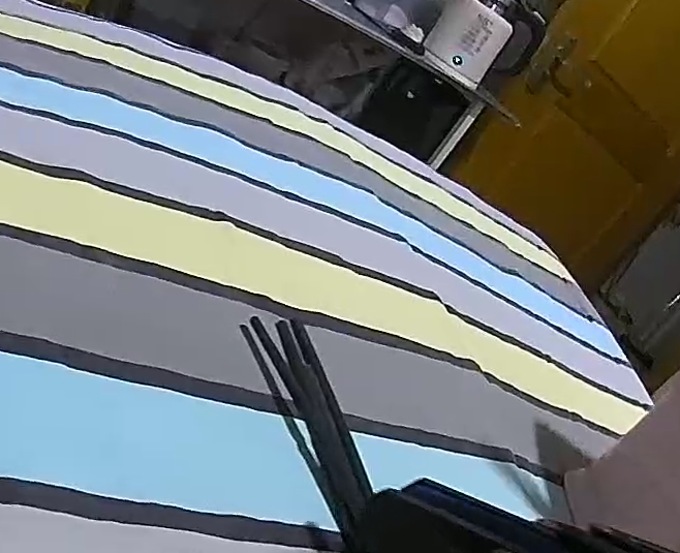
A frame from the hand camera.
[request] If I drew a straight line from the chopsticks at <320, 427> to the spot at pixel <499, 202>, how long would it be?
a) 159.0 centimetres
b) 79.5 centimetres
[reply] a)
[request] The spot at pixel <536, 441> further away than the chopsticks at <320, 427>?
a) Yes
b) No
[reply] a)
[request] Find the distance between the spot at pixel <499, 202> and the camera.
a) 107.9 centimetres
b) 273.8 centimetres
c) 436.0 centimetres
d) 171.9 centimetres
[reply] d)
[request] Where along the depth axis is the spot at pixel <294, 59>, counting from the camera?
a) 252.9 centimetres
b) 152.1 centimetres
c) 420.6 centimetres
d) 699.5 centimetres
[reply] b)
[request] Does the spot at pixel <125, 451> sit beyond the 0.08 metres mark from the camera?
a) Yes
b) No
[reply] a)
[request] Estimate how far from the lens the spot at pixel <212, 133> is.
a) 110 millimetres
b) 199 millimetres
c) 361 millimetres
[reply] c)
